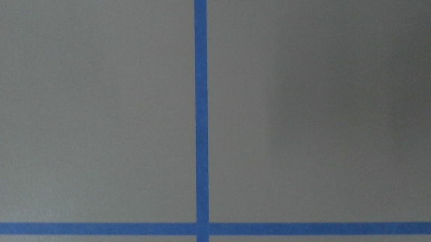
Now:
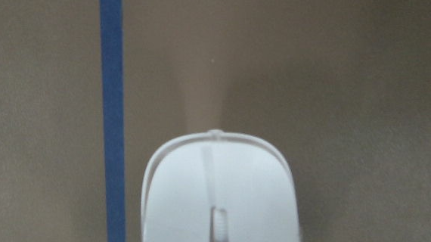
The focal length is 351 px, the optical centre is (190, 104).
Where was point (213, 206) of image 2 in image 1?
out of view
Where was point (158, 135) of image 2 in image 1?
out of view
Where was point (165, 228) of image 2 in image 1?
out of view
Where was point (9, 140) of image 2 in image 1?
out of view
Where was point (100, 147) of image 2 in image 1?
out of view
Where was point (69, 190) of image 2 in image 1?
out of view
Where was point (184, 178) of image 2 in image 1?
out of view
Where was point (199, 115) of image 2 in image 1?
out of view
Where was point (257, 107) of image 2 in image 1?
out of view
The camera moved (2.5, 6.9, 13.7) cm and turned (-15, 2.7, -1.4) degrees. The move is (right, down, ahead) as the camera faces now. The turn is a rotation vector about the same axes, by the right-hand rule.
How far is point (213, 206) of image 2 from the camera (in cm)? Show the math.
Match in image 1: out of view, so can't triangulate
Depth ≈ 14.1 cm
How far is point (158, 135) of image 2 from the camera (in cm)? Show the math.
Match in image 1: out of view, so can't triangulate
Depth ≈ 17.3 cm
